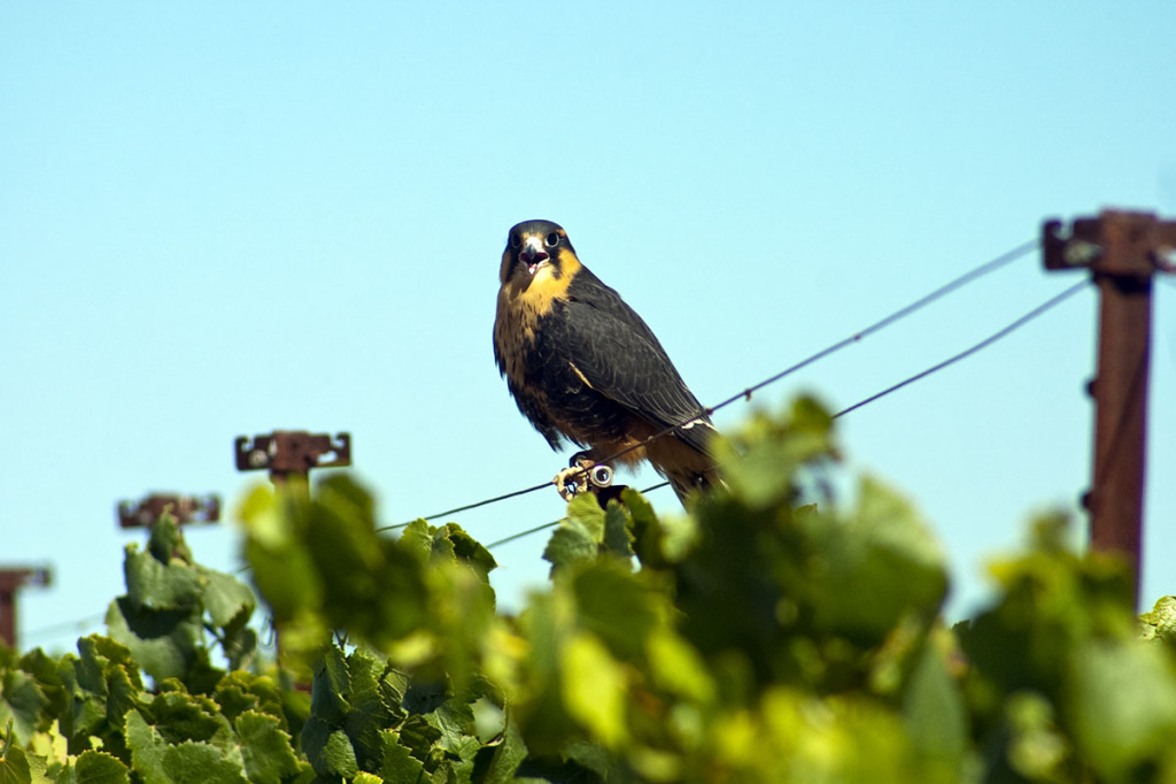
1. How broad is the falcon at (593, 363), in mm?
Approximately 153 mm.
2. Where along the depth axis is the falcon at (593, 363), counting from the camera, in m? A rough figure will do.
2.00 m, roughly.
